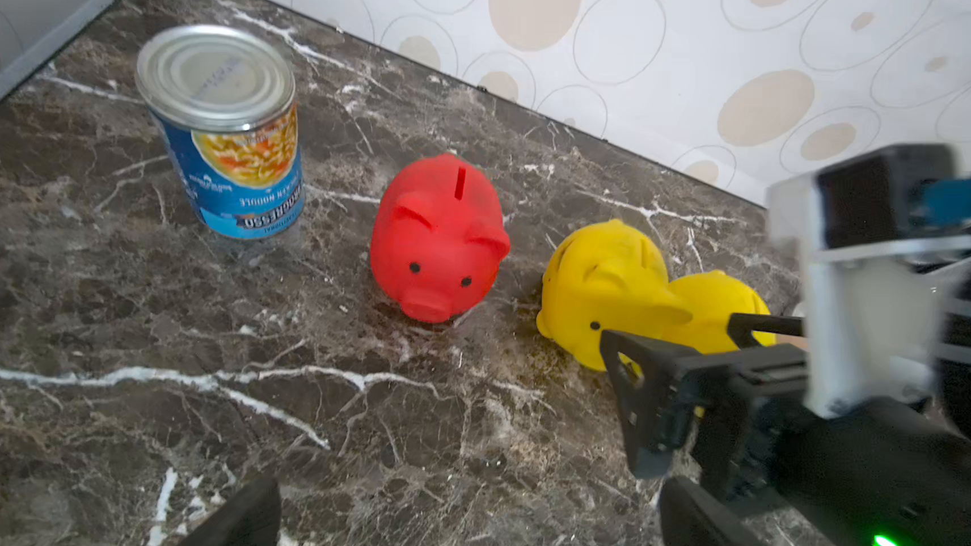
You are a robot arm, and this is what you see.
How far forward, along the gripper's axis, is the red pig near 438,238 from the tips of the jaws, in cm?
17.3 cm

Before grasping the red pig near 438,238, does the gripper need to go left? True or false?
true

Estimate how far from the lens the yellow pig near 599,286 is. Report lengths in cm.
28.0 cm

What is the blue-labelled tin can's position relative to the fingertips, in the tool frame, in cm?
left by 14.0 cm, up by 6.1 cm and forward by 17.5 cm

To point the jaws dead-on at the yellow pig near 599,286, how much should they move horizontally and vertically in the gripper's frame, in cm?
right by 9.7 cm and down by 4.1 cm

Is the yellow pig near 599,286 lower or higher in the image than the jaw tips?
higher

